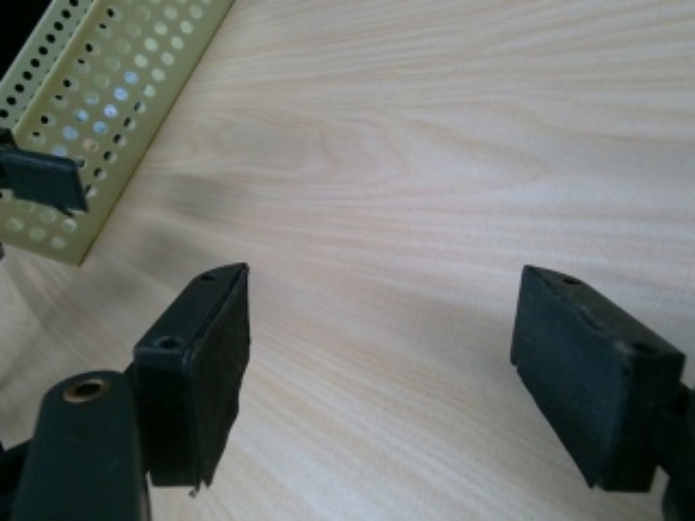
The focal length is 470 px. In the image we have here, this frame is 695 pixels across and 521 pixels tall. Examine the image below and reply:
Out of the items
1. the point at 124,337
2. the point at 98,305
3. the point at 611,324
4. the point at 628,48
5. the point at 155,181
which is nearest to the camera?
the point at 611,324

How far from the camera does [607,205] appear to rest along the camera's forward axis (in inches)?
5.43

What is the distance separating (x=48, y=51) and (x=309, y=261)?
0.441 m

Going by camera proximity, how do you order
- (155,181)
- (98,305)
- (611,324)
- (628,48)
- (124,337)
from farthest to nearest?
(155,181) → (98,305) → (124,337) → (628,48) → (611,324)

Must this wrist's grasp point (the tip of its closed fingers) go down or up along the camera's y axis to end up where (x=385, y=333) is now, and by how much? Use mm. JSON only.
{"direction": "down", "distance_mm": 19}

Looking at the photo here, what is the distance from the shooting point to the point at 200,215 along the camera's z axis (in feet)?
0.914

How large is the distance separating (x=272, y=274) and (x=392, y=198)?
2.62 inches

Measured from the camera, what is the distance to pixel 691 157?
129 mm

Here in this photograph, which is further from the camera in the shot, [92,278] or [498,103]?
[92,278]

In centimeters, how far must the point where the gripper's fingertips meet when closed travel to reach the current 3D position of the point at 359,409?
6.5

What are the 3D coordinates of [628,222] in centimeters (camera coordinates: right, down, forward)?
(7.8, -1.1, 13.2)

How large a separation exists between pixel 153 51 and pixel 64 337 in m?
0.223

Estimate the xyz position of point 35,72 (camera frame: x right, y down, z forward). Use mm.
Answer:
(-312, -188, 461)

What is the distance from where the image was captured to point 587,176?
0.475 feet

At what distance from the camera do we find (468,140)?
17.9cm

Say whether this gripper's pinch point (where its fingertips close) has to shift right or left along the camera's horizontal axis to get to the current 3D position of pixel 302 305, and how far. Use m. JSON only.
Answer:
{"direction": "left", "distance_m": 0.025}

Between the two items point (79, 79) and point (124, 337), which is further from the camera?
point (79, 79)

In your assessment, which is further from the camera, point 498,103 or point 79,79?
point 79,79

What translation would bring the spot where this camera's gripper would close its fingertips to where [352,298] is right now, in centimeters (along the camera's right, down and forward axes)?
(-0.4, 0.8, 6.9)

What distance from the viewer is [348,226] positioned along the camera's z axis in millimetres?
199

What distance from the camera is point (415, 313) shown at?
0.531ft

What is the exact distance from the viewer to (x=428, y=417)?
144 mm

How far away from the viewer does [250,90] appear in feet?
1.005

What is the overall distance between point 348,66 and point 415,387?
0.174 m

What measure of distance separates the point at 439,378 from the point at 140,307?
0.663ft

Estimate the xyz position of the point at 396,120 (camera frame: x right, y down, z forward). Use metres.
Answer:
(0.021, -0.062, 0.208)

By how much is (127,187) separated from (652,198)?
1.159 ft
